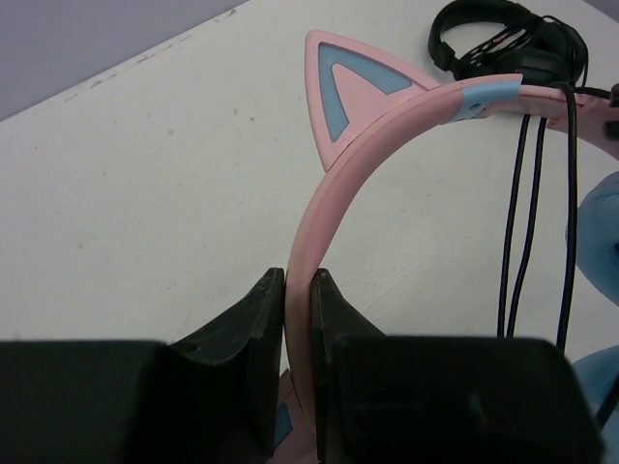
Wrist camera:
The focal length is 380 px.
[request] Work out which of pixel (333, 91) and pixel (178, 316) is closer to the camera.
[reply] pixel (333, 91)
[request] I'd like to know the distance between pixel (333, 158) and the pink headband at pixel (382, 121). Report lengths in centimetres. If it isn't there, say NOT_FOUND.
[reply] 2.1 cm
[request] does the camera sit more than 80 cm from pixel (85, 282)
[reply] no
